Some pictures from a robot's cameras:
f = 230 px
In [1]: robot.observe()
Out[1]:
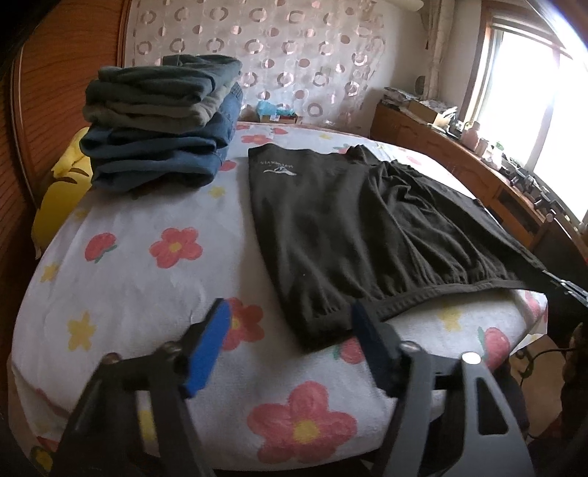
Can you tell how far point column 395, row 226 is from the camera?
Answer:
The camera is 0.197 m from point column 395, row 226.
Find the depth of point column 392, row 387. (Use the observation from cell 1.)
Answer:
That's 0.062 m.
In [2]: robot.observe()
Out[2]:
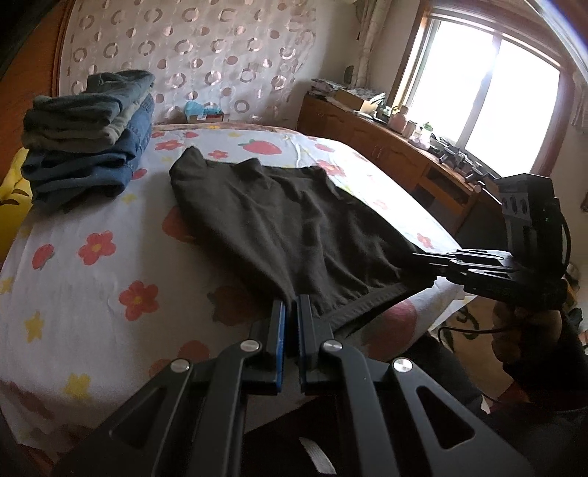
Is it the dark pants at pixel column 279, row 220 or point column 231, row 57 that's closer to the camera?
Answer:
the dark pants at pixel column 279, row 220
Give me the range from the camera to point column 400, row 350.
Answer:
I'd say 0.178 m.
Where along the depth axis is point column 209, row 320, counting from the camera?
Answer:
Its depth is about 0.147 m.
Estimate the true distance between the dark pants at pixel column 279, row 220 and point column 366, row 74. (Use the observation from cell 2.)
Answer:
Best guess: 2.307 m.
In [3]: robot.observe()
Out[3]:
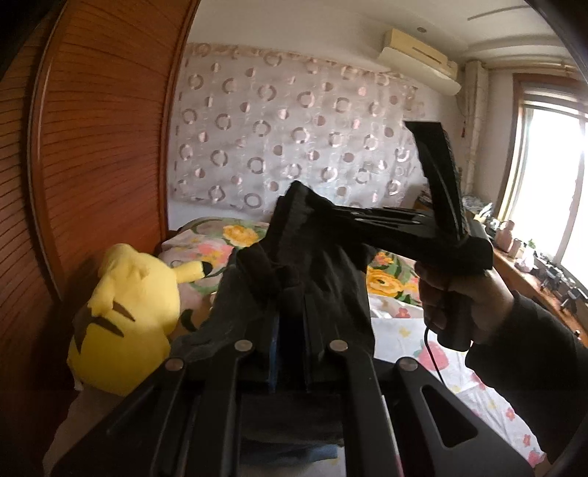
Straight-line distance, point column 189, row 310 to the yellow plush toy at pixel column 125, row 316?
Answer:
I'd say 0.227 m.
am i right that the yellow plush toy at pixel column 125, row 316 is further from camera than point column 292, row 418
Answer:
yes
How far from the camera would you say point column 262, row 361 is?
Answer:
It's roughly 0.070 m from the lens.
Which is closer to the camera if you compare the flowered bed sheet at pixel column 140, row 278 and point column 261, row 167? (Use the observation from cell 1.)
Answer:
The flowered bed sheet at pixel column 140, row 278 is nearer.
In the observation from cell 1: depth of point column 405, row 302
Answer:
Estimated at 0.143 m.
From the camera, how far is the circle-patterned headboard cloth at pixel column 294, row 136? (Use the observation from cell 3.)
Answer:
About 1.724 m from the camera.
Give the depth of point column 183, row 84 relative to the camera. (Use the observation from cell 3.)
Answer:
Around 1.387 m.
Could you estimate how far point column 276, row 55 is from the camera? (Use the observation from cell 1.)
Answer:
It's roughly 1.417 m from the lens.
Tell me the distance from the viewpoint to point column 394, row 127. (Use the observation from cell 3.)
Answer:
Somewhere near 1.694 m.
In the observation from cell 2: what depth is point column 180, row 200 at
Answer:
It's about 0.215 m away.
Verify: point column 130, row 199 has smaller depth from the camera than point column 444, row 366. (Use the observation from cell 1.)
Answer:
no
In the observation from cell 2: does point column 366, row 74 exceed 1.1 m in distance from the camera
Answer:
yes
